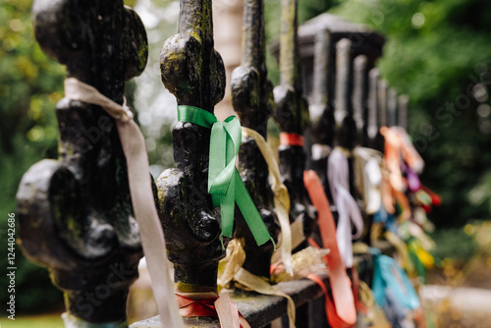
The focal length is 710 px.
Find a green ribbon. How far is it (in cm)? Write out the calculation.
Pixel: (226, 172)
Endpoints: (200, 108), (258, 245)
Size in pixels = √((258 - 200)² + (245 - 108)²) = 149 px
Physical size ≈ 14.0 cm
Distance = focal length × physical size / size in pixels = 710 × 14.0 / 149 = 66.7 cm
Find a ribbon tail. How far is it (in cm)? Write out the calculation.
Pixel: (250, 212)
Endpoints: (234, 172), (275, 247)
Size in pixels = √((275 - 234)² + (247 - 172)²) = 85 px
Physical size ≈ 8.4 cm
Distance = focal length × physical size / size in pixels = 710 × 8.4 / 85 = 70.2 cm
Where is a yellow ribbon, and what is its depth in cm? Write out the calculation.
Pixel: (277, 197)
Endpoints: (257, 133), (291, 272)
Size in pixels = √((291 - 257)² + (272 - 133)²) = 143 px
Physical size ≈ 16.1 cm
Distance = focal length × physical size / size in pixels = 710 × 16.1 / 143 = 79.9 cm
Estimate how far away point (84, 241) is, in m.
0.547
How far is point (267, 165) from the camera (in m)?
0.812
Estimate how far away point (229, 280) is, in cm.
77.4
